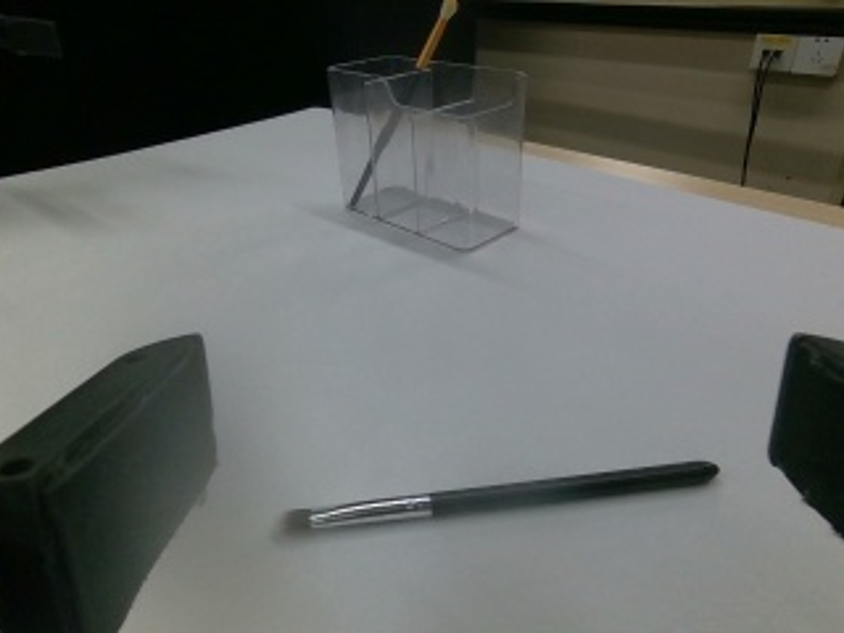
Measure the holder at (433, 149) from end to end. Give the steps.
True size ≈ 11.9 cm
Edges: (421, 237), (429, 65)
Apparent size = √((429 − 421)² + (237 − 65)²) = 172 px
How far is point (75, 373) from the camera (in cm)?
27.1
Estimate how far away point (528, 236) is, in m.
0.383
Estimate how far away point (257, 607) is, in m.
0.170
